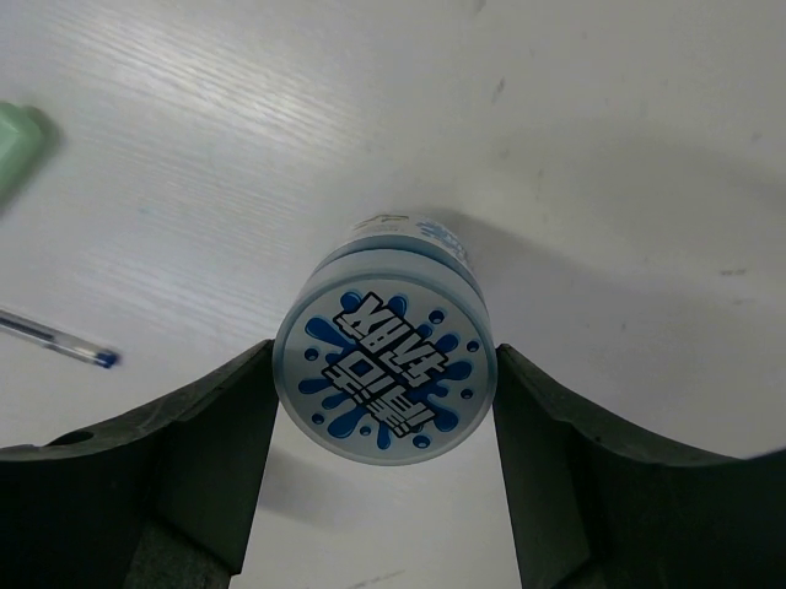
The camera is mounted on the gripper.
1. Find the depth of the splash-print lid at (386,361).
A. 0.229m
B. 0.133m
B
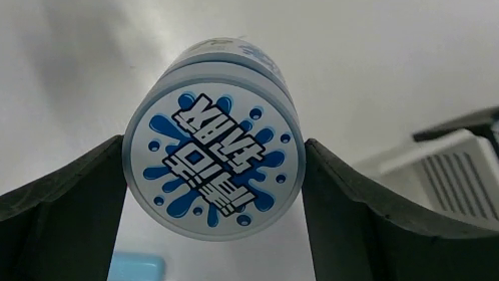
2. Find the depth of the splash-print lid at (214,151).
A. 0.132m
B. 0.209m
A
